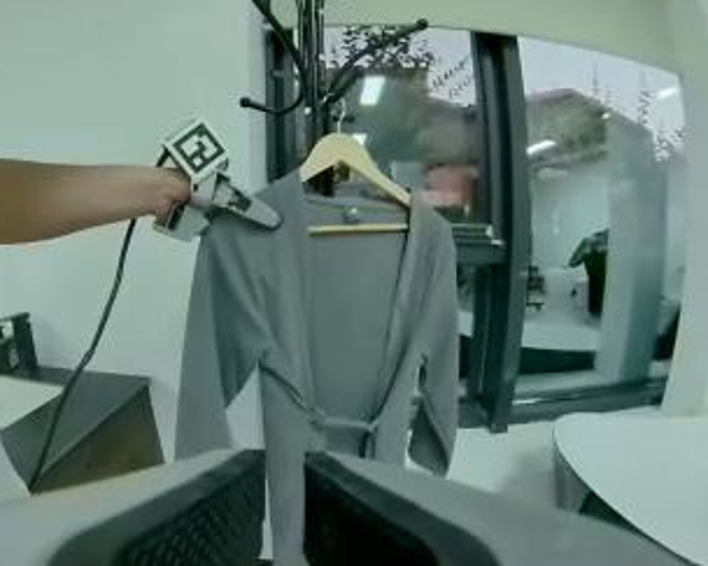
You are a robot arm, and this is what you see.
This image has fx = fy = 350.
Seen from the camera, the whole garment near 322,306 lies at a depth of 22.3 in.
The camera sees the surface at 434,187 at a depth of 42.9 in.
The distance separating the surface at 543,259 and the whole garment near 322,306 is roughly 38.5 in.
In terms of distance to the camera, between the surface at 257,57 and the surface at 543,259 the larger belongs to the surface at 543,259.
